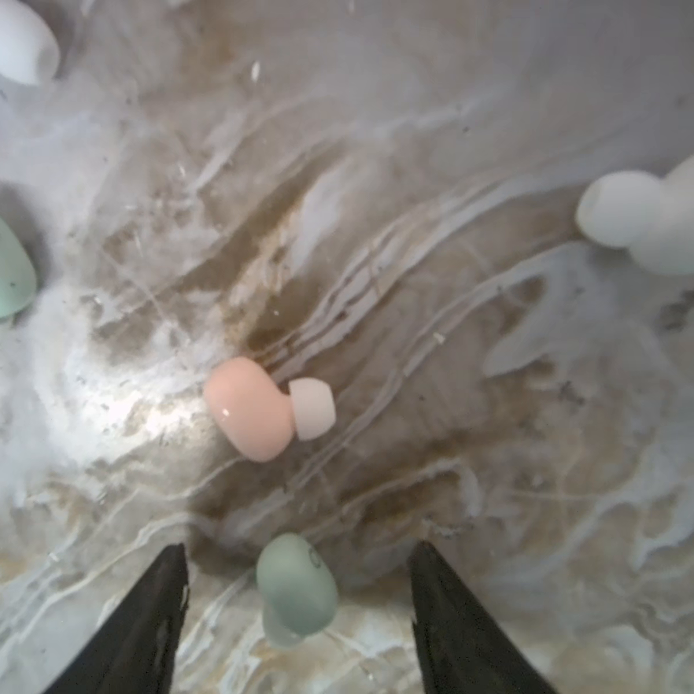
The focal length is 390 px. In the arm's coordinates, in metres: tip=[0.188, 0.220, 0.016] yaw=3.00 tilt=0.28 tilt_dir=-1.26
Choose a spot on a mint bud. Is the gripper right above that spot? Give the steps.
Mint bud: pixel (297, 591)
Spot straight below the gripper: (296, 563)
Error right in the image ≈ 0.001 m
Error up in the image ≈ -0.006 m
Image right, in the arm's axes = (cos(yaw), sin(yaw)) = (cos(3.00), sin(3.00)) = (-0.990, 0.141)
Image up, in the arm's axes = (-sin(yaw), cos(yaw)) = (-0.141, -0.990)
Move = error right · image right + error up · image up = 0.001 · (-0.990, 0.141) + (-0.006) · (-0.141, -0.990) = (0.000, 0.006) m
Goal = tip + move = (0.188, 0.220) + (0.000, 0.006) = (0.188, 0.226) m
Length of the move = √(0.000² + 0.006²) = 0.006 m
Lined up (within 0.02 m)? 0.006 < 0.02, so yes
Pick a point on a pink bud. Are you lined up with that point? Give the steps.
Pink bud: pixel (264, 414)
Spot straight below the gripper: (296, 563)
Error right in the image ≈ -0.005 m
Error up in the image ≈ 0.040 m
Image right, in the arm's axes = (cos(yaw), sin(yaw)) = (cos(3.00), sin(3.00)) = (-0.990, 0.141)
Image up, in the arm's axes = (-sin(yaw), cos(yaw)) = (-0.141, -0.990)
Move = error right · image right + error up · image up = -0.005 · (-0.990, 0.141) + 0.040 · (-0.141, -0.990) = (-0.001, -0.040) m
Goal = tip + move = (0.188, 0.220) + (-0.001, -0.040) = (0.187, 0.180) m
Length of the move = √((-0.001)² + (-0.040)²) = 0.040 m
Lined up (within 0.02 m)? 0.040 ≥ 0.02, so no
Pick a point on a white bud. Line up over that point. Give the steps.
White bud: pixel (678, 210)
Spot straight below the gripper: (296, 563)
Error right in the image ≈ 0.065 m
Error up in the image ≈ 0.076 m
Image right, in the arm's axes = (cos(yaw), sin(yaw)) = (cos(3.00), sin(3.00)) = (-0.990, 0.141)
Image up, in the arm's axes = (-sin(yaw), cos(yaw)) = (-0.141, -0.990)
Move = error right · image right + error up · image up = 0.065 · (-0.990, 0.141) + 0.076 · (-0.141, -0.990) = (-0.075, -0.066) m
Goal = tip + move = (0.188, 0.220) + (-0.075, -0.066) = (0.113, 0.154) m
Length of the move = √((-0.075)² + (-0.066)²) = 0.100 m
Lined up before moving (within 0.02 m)? 0.100 ≥ 0.02, so no
